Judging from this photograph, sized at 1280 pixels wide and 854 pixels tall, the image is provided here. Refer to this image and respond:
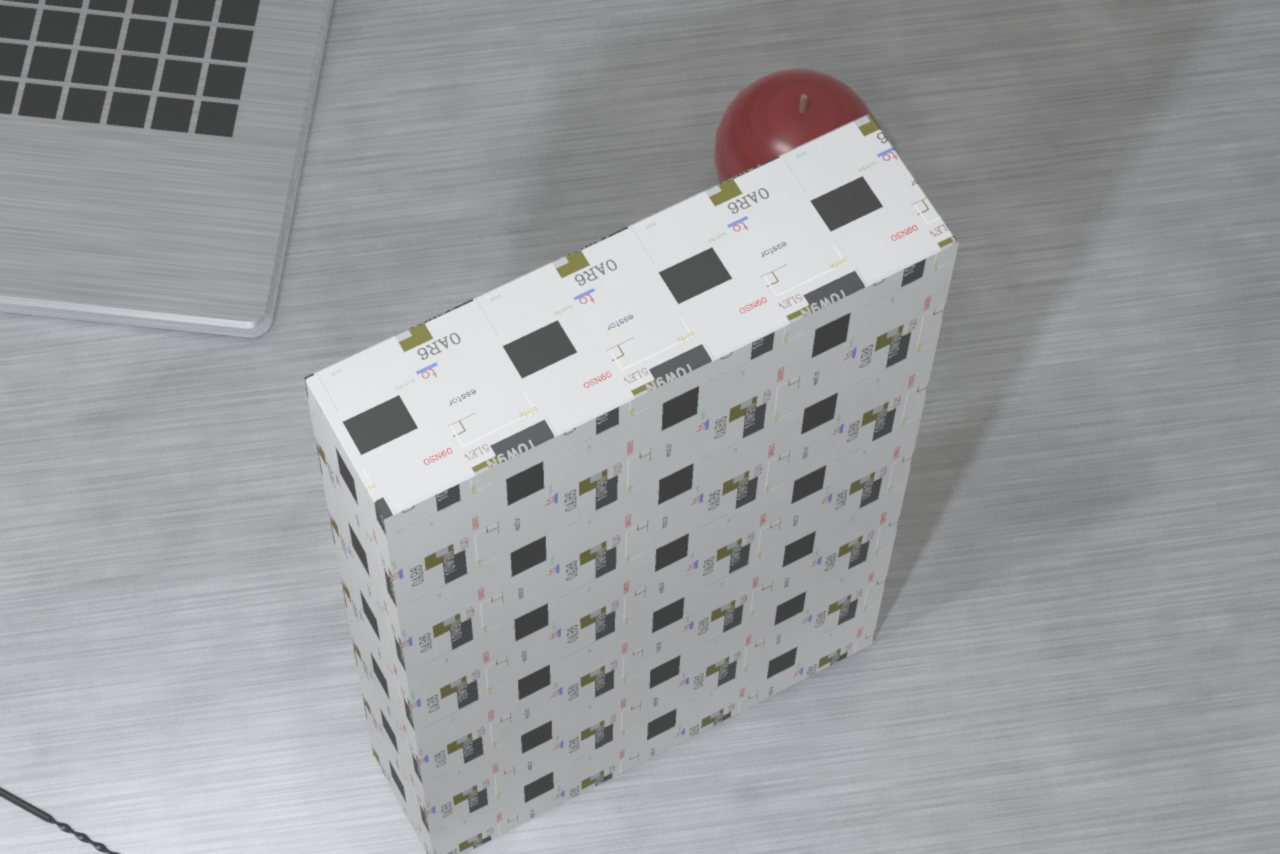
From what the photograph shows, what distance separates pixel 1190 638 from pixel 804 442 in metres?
0.28

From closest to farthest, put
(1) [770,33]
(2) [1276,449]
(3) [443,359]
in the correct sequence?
(3) [443,359] → (2) [1276,449] → (1) [770,33]

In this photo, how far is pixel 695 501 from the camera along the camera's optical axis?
3.191ft

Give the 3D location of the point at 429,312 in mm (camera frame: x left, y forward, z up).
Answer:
(88, 1255, 48)

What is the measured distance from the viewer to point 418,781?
3.505ft

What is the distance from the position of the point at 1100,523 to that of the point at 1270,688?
9.4 centimetres

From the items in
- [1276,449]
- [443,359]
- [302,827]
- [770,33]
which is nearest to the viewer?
[443,359]

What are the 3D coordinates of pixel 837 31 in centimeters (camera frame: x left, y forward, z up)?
(-8.7, 132.1, 17.3)

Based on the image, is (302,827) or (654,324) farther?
(302,827)

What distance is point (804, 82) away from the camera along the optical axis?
123.5 centimetres

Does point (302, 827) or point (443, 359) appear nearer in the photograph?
point (443, 359)

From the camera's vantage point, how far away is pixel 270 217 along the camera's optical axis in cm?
126.0

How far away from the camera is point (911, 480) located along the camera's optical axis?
1223 mm

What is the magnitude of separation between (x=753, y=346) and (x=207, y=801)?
1.214 ft

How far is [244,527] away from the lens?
47.61 inches

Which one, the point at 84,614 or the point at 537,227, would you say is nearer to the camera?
the point at 84,614

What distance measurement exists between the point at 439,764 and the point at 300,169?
33.0 centimetres

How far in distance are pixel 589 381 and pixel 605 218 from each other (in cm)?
39.9

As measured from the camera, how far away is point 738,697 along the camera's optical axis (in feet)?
3.81

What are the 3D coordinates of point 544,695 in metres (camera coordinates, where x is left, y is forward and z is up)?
(0.033, 1.050, -0.094)

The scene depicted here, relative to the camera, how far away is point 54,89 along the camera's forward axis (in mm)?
1286

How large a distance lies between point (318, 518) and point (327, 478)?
0.28 m

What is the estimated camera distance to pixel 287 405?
1.23m
